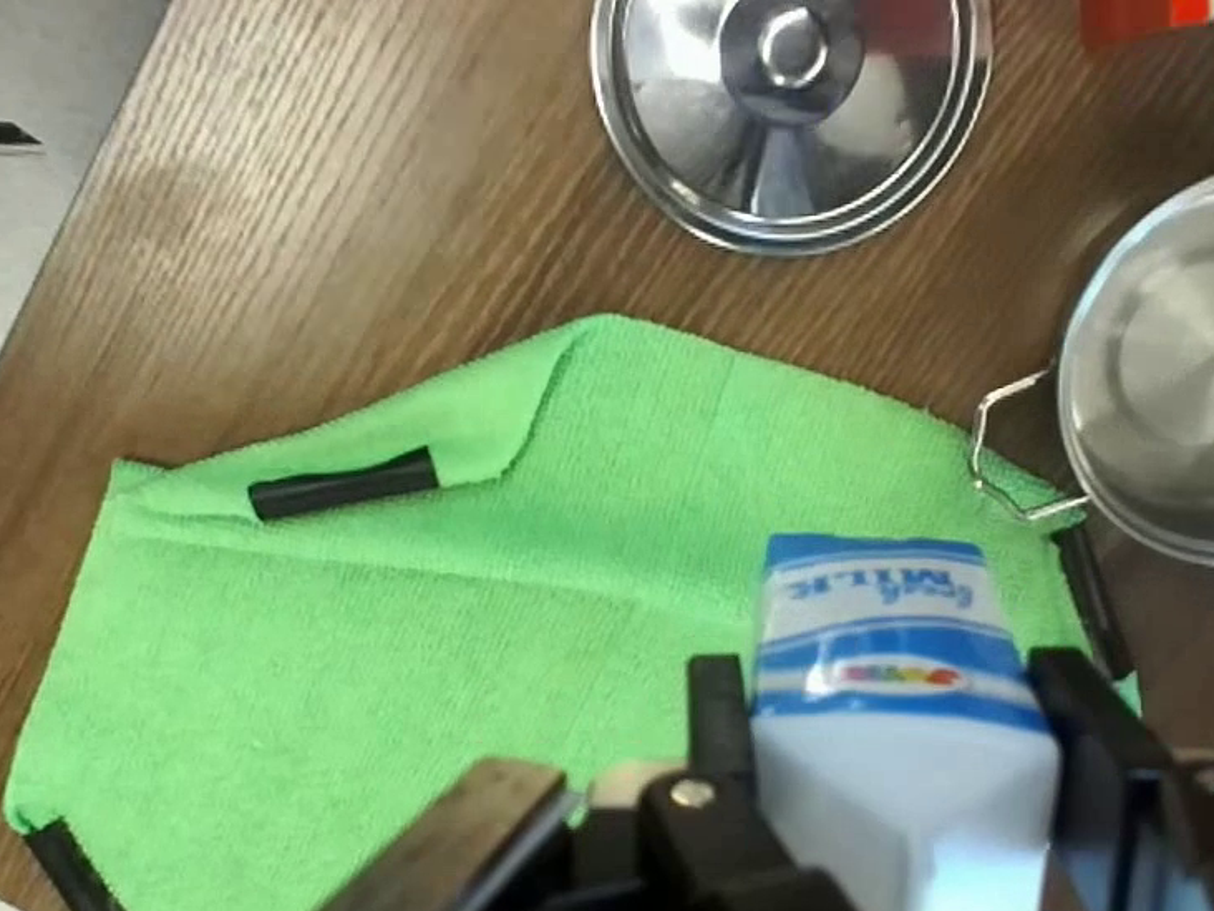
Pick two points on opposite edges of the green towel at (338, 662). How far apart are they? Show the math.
True size: about 29.8 cm
Opposite edges: (5, 803), (927, 415)
Size in pixels = sqrt((927 - 5)^2 + (803 - 415)^2) = 1000 px
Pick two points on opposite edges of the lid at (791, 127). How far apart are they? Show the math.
True size: about 9.0 cm
Opposite edges: (607, 127), (971, 127)
Size in pixels = 971 - 607 = 364 px
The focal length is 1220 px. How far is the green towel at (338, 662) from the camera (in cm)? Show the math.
Depth = focal length * true size / size in pixels = 1220 * 29.8 / 1000 = 36.4 cm
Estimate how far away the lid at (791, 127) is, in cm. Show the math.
Depth = focal length * true size / size in pixels = 1220 * 9.0 / 364 = 30.2 cm
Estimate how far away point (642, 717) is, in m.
0.360
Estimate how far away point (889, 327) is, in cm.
32.0
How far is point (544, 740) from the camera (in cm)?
36.4
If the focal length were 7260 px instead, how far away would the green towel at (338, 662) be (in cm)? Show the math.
Depth = focal length * true size / size in pixels = 7260 * 29.8 / 1000 = 216.3 cm
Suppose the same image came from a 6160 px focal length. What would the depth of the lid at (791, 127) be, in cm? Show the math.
Depth = focal length * true size / size in pixels = 6160 * 9.0 / 364 = 152.3 cm
